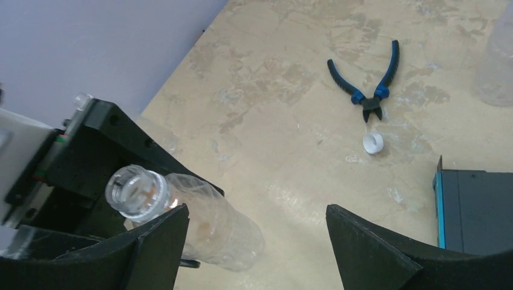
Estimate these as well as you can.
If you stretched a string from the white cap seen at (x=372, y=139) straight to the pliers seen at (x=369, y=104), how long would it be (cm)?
6.4 centimetres
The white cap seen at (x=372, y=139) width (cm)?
2.7 centimetres
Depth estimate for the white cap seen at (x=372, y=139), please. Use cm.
37.6 centimetres
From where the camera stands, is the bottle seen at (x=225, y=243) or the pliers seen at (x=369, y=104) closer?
the bottle
